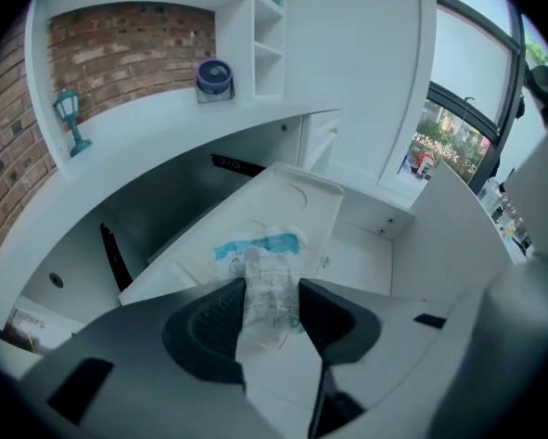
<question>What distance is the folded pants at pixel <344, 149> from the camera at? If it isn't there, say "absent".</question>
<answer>absent</answer>
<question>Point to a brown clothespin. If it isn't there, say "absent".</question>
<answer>absent</answer>
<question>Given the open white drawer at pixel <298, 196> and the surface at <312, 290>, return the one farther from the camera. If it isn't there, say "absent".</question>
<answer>the open white drawer at pixel <298, 196></answer>
